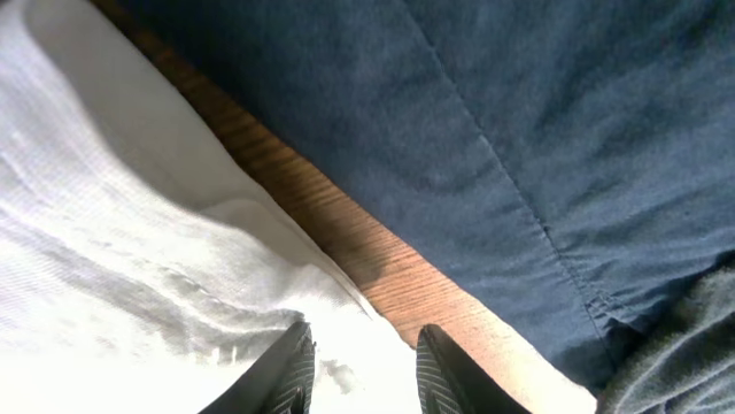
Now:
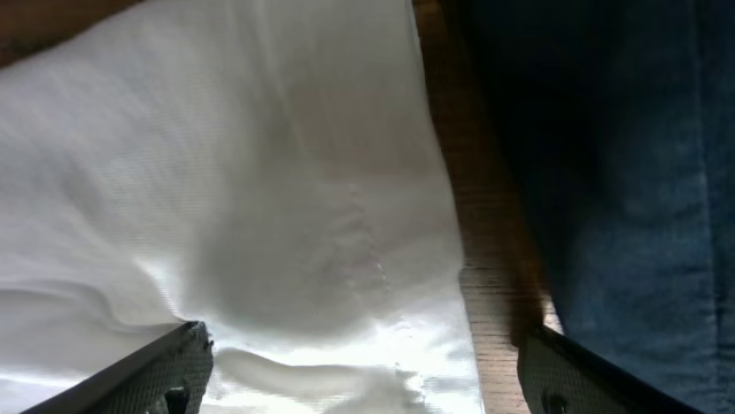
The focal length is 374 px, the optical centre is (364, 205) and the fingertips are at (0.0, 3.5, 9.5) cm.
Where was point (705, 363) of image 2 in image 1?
[553, 265]
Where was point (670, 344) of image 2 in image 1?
[520, 262]
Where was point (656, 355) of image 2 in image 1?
[515, 272]
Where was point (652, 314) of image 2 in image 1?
[499, 244]
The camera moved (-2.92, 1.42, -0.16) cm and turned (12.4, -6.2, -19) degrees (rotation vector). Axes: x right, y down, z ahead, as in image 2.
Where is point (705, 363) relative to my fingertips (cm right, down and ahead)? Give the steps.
In image 1: (553, 265)
Lens distortion: small
Without the rotation = (553, 265) rotated by (-12.4, 6.2, 19) degrees = (575, 434)
Parallax in x = 575 − 705 = -130 px
Pixels from centre = 575 − 364 = 211 px
Depth = (focal length × move right − pixels from centre × move ahead) / parallax = (374 × (-2.92) − 211 × (-0.16)) / (-130) = (-1092.08 − (-33.76)) / (-130) = -1058.32 / (-130) = 8.1 cm
Right of the camera = (x − centre x) × depth / focal length = (705 − 364) × 8.1 / 374 = 7.4 cm
Down from the camera = (y − centre y) × depth / focal length = (363 − 205) × 8.1 / 374 = 3.4 cm
Offset = (right, down, depth) − fingertips = (7.4, 3.4, 8.1) − (0.0, 3.5, 9.5) = (7.4, -0.1, -1.4) cm
Would the fingertips close on that exact spot? no
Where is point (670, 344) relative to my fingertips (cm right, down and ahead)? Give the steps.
In image 1: (520, 262)
Lens distortion: small
Without the rotation = (520, 262) rotated by (-12.4, 6.2, 19) degrees = (538, 416)
Parallax in x = 538 − 670 = -132 px
Pixels from centre = 538 − 364 = 174 px
Depth = (focal length × move right − pixels from centre × move ahead) / parallax = (374 × (-2.92) − 174 × (-0.16)) / (-132) = (-1092.08 − (-27.84)) / (-132) = -1064.24 / (-132) = 8.1 cm
Right of the camera = (x − centre x) × depth / focal length = (670 − 364) × 8.1 / 374 = 6.6 cm
Down from the camera = (y − centre y) × depth / focal length = (344 − 205) × 8.1 / 374 = 3.0 cm
Offset = (right, down, depth) − fingertips = (6.6, 3.0, 8.1) − (0.0, 3.5, 9.5) = (6.6, -0.5, -1.4) cm
Would the fingertips close on that exact spot? no
